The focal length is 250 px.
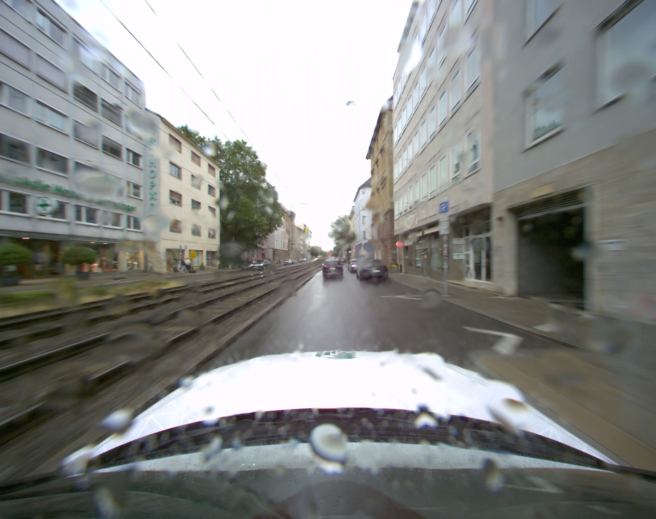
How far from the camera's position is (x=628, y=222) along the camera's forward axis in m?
5.06

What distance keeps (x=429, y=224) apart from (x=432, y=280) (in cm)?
368

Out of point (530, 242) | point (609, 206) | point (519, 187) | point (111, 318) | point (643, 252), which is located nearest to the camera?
point (643, 252)

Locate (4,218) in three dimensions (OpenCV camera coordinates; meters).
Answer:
(-20.08, -2.37, 15.01)

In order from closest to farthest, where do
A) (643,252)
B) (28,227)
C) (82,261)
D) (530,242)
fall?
(643,252)
(530,242)
(28,227)
(82,261)

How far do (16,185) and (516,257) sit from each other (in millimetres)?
27948

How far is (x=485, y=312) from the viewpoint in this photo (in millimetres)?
6454

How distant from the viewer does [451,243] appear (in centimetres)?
1341

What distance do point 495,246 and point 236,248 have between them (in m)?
44.3

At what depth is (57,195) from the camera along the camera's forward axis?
17.9 metres

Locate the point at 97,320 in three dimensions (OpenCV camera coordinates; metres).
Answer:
(-5.86, 1.54, 6.11)

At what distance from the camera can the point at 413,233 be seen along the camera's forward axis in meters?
18.7

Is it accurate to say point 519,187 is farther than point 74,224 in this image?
No

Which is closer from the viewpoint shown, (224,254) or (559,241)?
(559,241)

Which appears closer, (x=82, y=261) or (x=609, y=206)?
(x=609, y=206)

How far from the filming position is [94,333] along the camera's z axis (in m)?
5.17

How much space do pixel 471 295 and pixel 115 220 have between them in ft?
110

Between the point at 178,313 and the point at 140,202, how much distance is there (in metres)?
25.6

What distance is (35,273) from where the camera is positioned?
19.9 m

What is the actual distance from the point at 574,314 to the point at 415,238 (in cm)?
1377

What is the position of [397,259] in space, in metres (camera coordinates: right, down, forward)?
(6.86, 0.14, 25.89)

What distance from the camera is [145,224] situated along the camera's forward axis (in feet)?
85.8

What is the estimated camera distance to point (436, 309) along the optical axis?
277 inches
